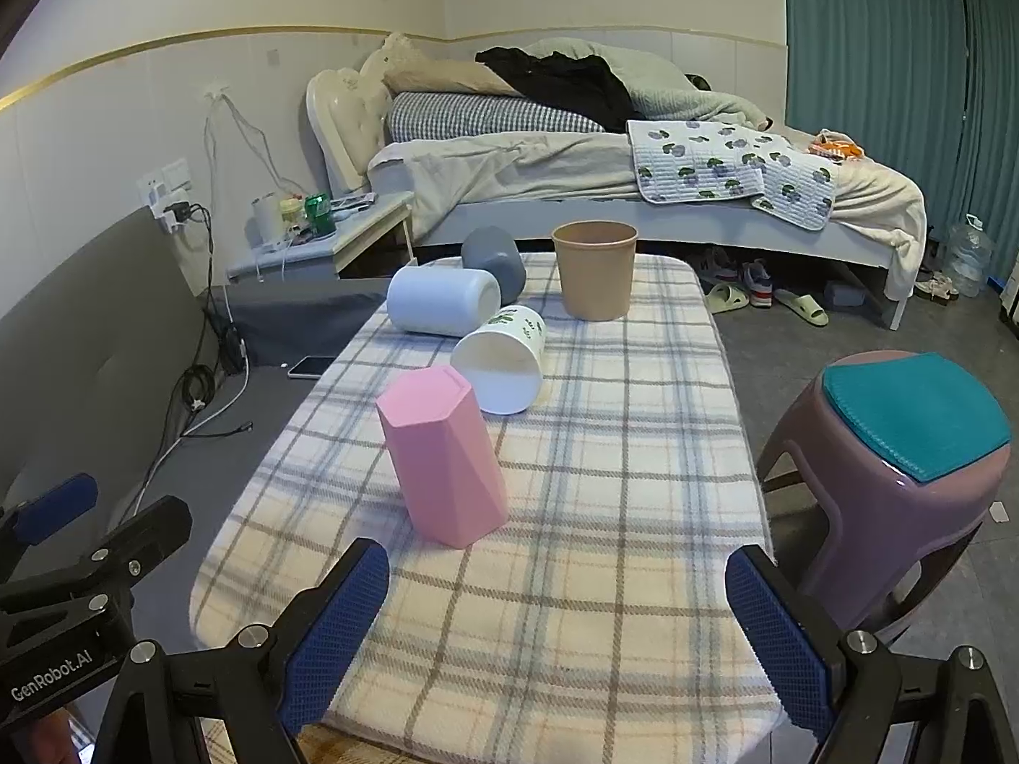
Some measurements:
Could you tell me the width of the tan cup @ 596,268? Approx. 76 mm
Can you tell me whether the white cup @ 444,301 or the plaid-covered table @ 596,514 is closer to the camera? The plaid-covered table
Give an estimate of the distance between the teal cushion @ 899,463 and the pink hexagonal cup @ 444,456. Approx. 412 mm
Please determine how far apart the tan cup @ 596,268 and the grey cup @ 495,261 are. Approx. 115 mm
